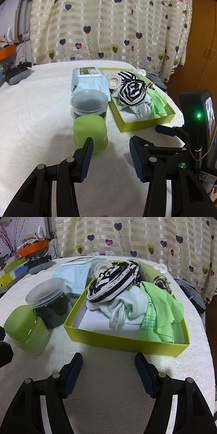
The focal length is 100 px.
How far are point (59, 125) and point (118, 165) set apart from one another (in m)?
0.147

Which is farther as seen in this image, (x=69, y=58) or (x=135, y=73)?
(x=69, y=58)

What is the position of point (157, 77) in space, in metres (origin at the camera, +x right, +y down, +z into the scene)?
(0.412, -0.268, 0.773)

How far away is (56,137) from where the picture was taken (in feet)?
0.600

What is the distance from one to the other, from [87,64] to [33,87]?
29.2cm

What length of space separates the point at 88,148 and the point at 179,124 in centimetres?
27.0

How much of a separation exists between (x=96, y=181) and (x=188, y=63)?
1127 mm

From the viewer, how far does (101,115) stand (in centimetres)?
18.2

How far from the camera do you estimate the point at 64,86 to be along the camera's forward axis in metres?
0.319

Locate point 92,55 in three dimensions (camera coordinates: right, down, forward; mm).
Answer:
(-129, -411, 715)

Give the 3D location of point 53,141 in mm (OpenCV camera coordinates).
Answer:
(-109, 64, 174)

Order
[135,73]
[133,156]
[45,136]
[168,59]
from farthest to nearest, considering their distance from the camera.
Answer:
[168,59]
[135,73]
[45,136]
[133,156]

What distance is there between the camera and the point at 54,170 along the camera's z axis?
65mm

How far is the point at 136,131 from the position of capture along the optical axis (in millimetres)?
217

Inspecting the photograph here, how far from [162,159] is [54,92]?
32.1cm

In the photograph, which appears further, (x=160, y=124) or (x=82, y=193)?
(x=160, y=124)

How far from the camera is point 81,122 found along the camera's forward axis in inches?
5.73

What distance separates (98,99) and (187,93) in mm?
149

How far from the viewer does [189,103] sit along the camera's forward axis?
0.258 feet

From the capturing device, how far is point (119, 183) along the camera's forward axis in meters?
0.134

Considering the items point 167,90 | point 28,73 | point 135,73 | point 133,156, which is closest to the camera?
point 133,156

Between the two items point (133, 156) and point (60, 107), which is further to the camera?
point (60, 107)

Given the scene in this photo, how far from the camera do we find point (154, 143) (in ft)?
0.645
